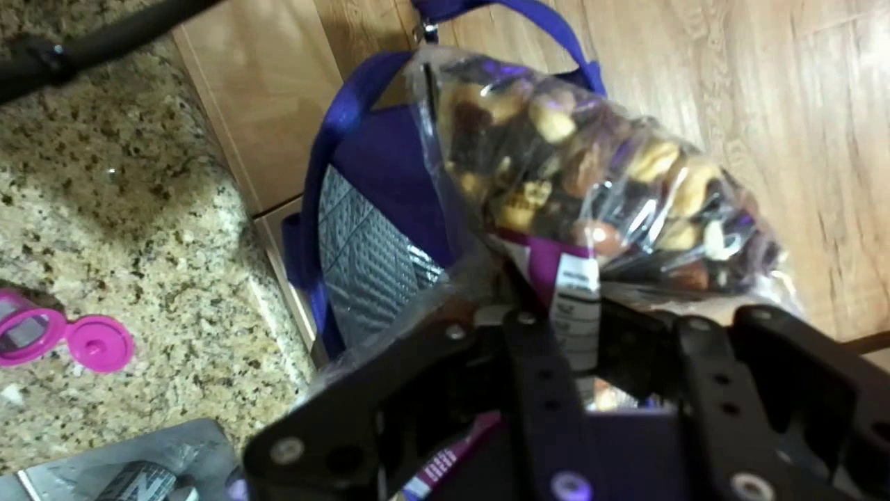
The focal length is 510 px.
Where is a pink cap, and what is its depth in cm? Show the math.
Pixel: (97, 336)
Edges: (71, 324), (128, 361)
Apparent span = √((128 − 71)² + (361 − 324)²) = 68 px
Actual span ≈ 5.6 cm
Distance = focal length × actual span / apparent span = 510 × 5.6 / 68 = 42.0 cm
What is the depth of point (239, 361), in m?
0.444
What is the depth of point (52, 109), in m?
0.396
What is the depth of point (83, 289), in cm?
43.5
